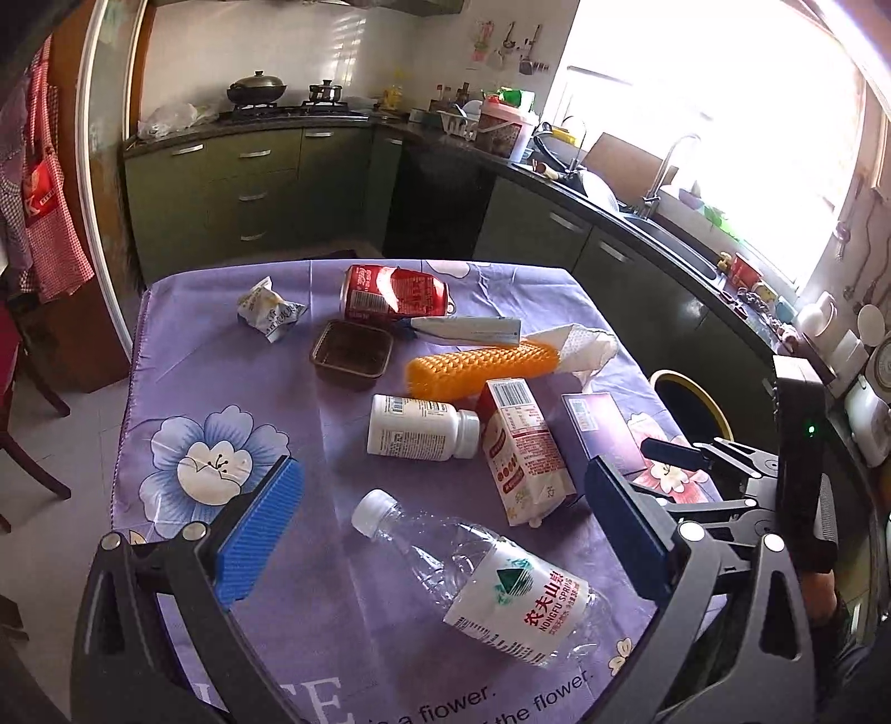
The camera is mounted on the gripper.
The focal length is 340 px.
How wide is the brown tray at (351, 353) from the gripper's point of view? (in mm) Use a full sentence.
The brown tray at (351, 353) measures 71 millimeters across.
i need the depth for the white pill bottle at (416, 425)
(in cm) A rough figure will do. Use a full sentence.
From the viewpoint of this photo, the white pill bottle at (416, 425) is 24 centimeters away.
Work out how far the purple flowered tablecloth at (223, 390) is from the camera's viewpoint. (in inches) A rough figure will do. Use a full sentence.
The distance between the lens and the purple flowered tablecloth at (223, 390) is 10 inches.
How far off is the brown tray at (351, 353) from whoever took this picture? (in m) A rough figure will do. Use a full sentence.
Relative to the camera, the brown tray at (351, 353) sits at a depth of 0.32 meters.
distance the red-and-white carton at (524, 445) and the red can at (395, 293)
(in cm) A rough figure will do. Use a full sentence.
The real-world distance between the red-and-white carton at (524, 445) and the red can at (395, 293) is approximately 20 centimeters.
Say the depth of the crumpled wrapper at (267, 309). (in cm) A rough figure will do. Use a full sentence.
The distance from the camera to the crumpled wrapper at (267, 309) is 31 centimeters.
